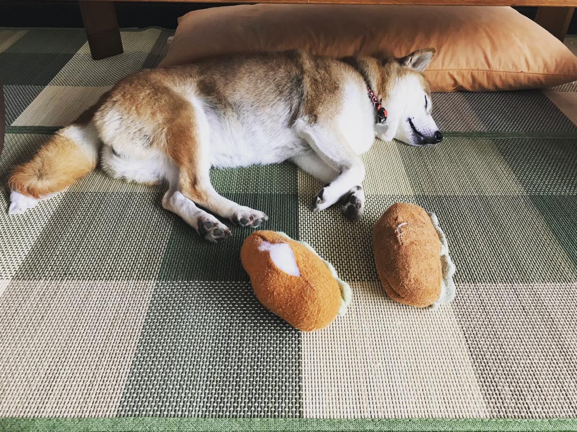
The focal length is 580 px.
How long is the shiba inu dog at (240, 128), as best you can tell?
87.8 cm
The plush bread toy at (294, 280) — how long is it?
18.7 cm
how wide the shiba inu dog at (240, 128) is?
35.4 cm
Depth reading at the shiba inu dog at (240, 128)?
122.8 cm
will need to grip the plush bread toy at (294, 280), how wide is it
11.5 cm
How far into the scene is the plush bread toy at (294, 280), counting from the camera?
90.1 cm
